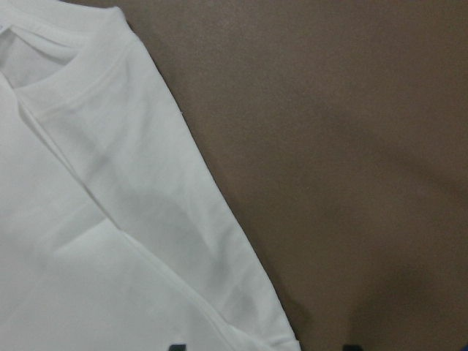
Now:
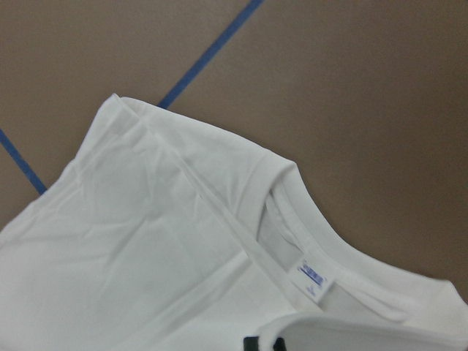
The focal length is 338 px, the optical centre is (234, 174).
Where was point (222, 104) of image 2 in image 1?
out of view
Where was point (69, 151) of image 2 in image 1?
out of view
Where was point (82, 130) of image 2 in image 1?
out of view
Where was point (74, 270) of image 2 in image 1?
out of view
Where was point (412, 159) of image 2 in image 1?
out of view
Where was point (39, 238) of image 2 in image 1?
out of view
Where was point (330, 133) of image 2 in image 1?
out of view
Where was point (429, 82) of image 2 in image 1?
out of view
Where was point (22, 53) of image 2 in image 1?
out of view
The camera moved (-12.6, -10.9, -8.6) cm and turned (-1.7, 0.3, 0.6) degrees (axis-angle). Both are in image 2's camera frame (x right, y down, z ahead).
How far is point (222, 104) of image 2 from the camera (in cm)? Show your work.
Match in image 1: out of view, so can't triangulate
Depth ≈ 31.0 cm
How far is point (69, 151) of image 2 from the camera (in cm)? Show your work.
Match in image 1: out of view, so can't triangulate
Depth ≈ 34.6 cm
